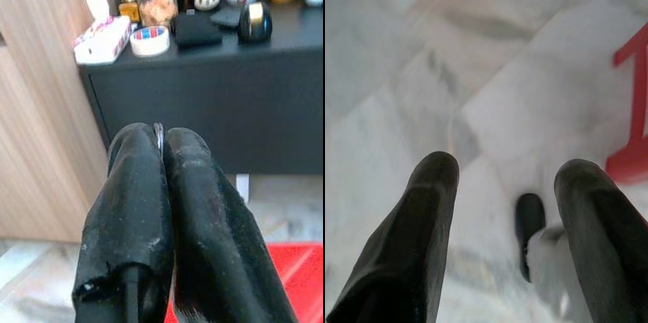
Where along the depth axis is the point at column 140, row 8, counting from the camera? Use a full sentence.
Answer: The point at column 140, row 8 has a depth from the camera of 80.2 cm.
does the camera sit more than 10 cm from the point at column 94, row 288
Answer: No.
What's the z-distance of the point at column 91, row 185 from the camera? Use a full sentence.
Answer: The point at column 91, row 185 sits 77.2 cm from the camera.
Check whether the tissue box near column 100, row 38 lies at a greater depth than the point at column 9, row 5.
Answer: Yes.
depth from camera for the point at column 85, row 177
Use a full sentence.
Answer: The distance between the lens and the point at column 85, row 177 is 74.3 cm.
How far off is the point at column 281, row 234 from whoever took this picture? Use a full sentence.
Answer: Seen from the camera, the point at column 281, row 234 lies at a depth of 92.5 cm.
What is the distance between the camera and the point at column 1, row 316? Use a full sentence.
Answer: The depth of the point at column 1, row 316 is 86.6 cm.
